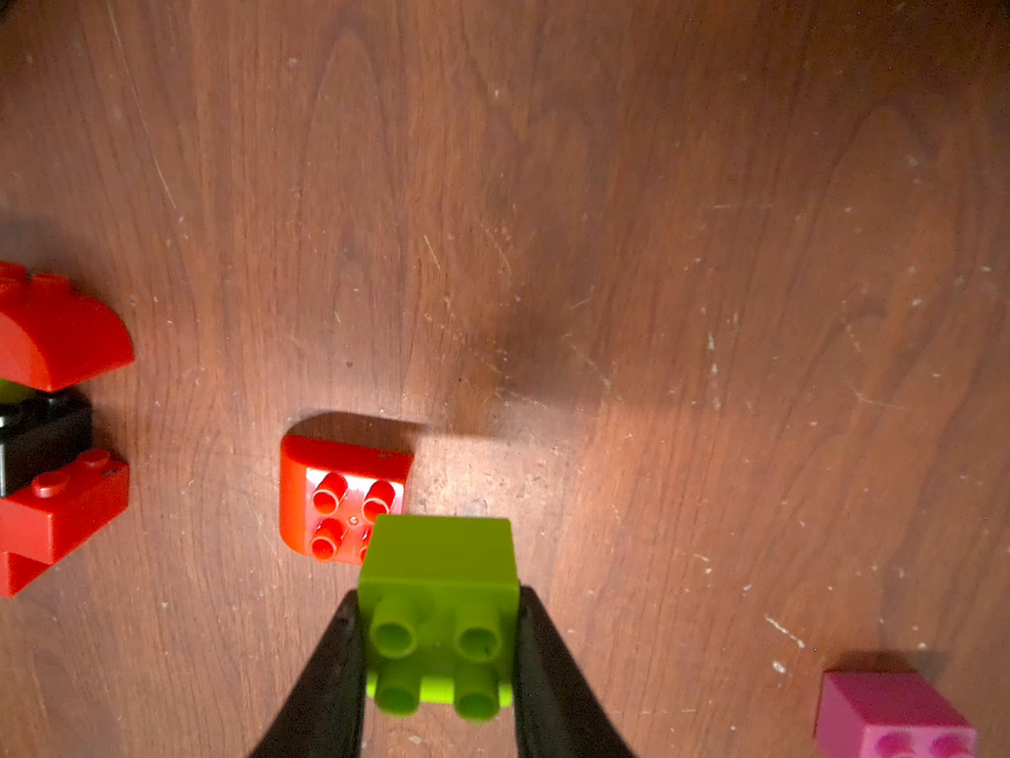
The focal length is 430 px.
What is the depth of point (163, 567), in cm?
17.3
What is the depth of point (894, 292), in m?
0.13
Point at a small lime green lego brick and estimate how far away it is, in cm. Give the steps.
Pixel: (436, 577)
Edge pixels: (362, 614), (516, 621)
Apparent size = √((516 − 362)² + (621 − 614)²) = 154 px
True size ≈ 3.1 cm
Distance = focal length × true size / apparent size = 430 × 3.1 / 154 = 8.7 cm
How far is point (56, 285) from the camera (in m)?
0.14
